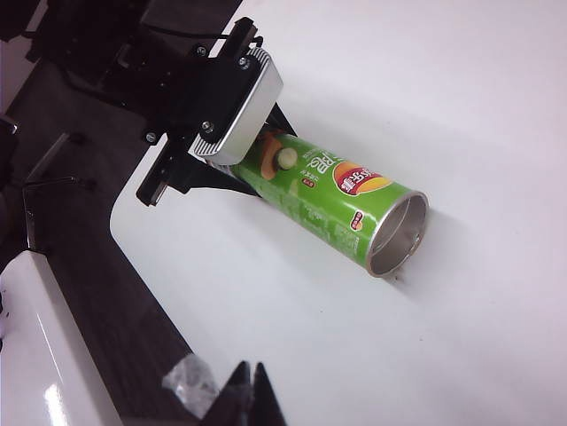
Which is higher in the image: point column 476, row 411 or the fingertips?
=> The fingertips.
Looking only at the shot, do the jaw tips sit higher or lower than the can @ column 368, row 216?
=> Lower.
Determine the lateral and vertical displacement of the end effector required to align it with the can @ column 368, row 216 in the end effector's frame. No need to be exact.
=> 2 inches right; 2 inches down.
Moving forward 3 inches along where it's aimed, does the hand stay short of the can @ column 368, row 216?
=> Yep.
